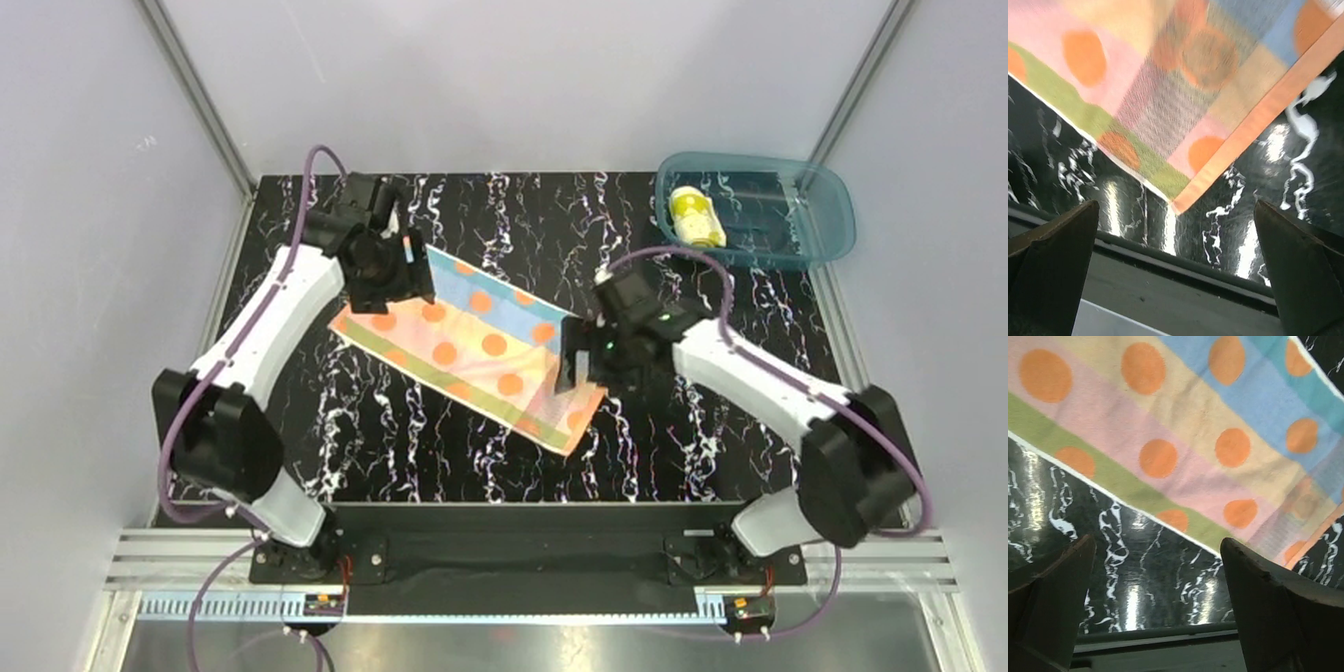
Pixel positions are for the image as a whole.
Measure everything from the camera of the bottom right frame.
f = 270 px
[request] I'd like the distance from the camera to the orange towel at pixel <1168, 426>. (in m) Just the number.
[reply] 0.29
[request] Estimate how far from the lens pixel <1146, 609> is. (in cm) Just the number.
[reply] 39
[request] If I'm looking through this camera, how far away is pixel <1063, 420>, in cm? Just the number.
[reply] 26
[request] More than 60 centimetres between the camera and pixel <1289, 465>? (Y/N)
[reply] N
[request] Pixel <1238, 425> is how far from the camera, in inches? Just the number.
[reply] 12
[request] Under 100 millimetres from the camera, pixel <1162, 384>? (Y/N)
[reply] N
